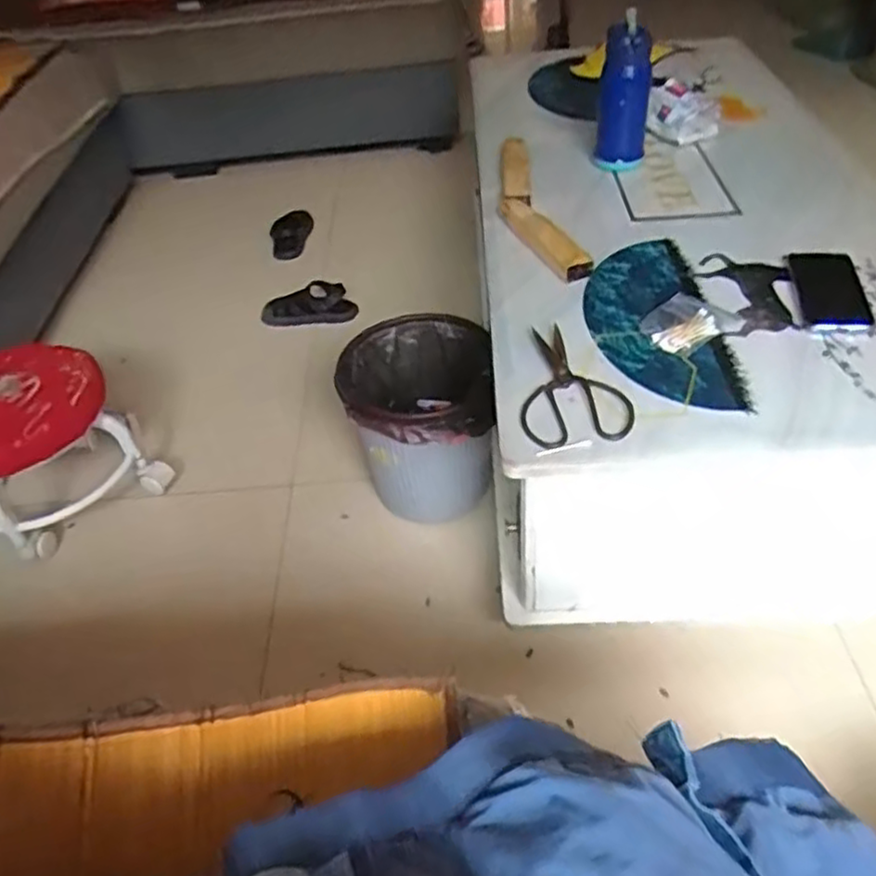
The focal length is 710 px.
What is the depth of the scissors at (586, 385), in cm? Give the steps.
Opposite edges: (555, 323), (554, 449)
Physical size across the view ≈ 14.0 cm
Size in the image = √((555 - 554)² + (449 - 323)²) = 126 px
Distance from the camera = focal length · physical size / size in the image = 710 · 14.0 / 126 = 78.9 cm
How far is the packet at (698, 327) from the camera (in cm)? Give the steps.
Opposite edges: (640, 327), (744, 321)
Physical size across the view ≈ 12.5 cm
Size in the image = √((744 - 640)² + (327 - 321)²) = 104 px
Distance from the camera = focal length · physical size / size in the image = 710 · 12.5 / 104 = 85.3 cm
